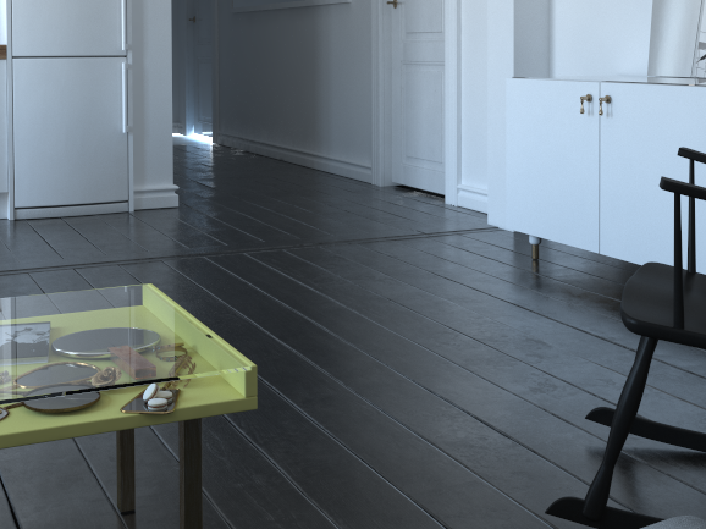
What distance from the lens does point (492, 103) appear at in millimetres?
5056

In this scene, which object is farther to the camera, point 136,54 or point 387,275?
point 136,54

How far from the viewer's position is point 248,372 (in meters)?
1.60

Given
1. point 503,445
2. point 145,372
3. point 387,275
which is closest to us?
point 503,445

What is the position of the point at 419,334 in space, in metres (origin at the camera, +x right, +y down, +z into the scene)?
(0.20, 0.20, 3.30)

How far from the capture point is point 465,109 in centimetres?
567

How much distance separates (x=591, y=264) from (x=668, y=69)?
83 cm

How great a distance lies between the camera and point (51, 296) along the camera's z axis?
4.21 meters

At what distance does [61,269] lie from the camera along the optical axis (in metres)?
4.24

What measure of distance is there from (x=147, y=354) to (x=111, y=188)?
1922 mm

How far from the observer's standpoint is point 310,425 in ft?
8.34

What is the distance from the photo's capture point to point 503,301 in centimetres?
371

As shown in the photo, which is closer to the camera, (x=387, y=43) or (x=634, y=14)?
(x=634, y=14)

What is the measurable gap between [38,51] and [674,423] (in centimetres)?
385

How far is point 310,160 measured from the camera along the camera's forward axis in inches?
299

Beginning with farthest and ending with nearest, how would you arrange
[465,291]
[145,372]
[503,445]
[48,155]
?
[145,372], [48,155], [465,291], [503,445]

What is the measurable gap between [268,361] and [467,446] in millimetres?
795

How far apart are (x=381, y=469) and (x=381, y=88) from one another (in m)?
4.46

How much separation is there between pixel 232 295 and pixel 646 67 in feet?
6.35

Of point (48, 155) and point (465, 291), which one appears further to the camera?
point (48, 155)

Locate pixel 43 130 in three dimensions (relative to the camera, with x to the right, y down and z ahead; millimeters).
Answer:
(-1558, -671, 5376)

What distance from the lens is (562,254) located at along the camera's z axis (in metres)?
4.49

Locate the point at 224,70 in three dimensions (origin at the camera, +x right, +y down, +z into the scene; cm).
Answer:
(-113, -168, 926)
